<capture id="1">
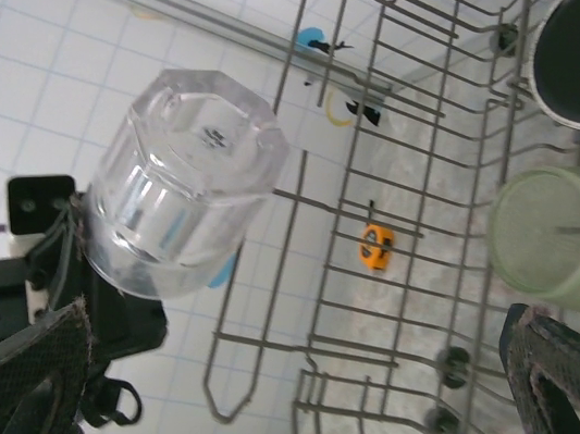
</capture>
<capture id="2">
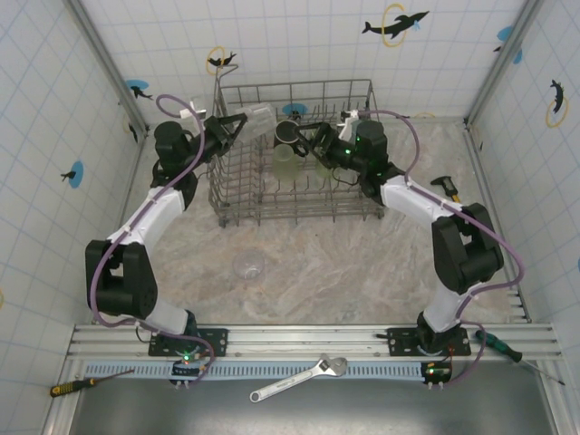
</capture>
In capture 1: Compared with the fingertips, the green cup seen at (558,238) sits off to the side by one hundred eleven millimetres right.
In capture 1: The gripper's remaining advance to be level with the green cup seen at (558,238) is seventy-seven millimetres.
